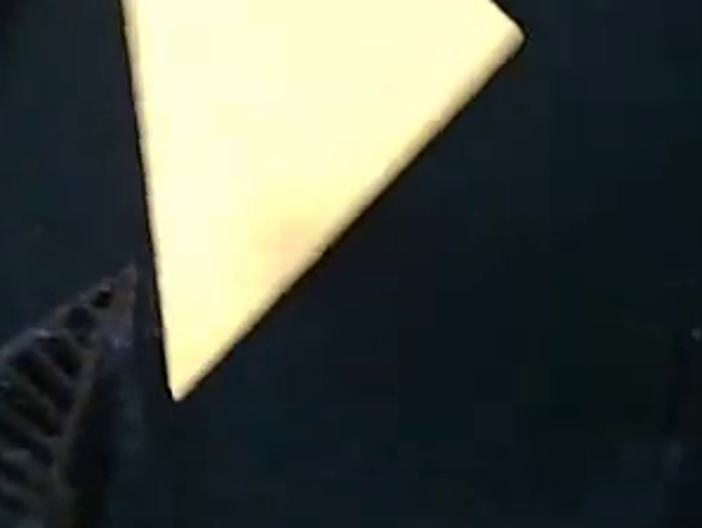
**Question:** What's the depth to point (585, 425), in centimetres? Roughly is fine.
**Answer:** 17

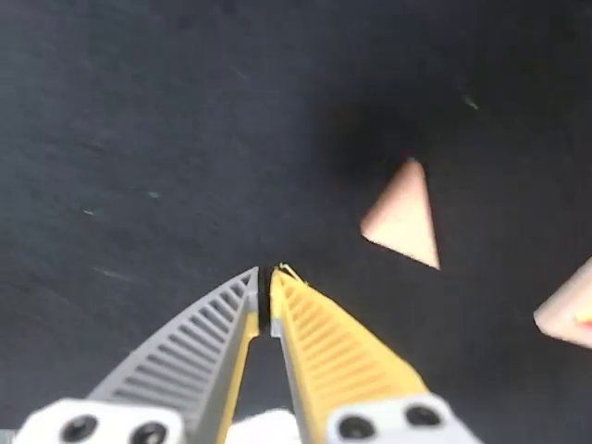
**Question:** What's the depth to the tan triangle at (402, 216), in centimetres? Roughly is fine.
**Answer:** 16

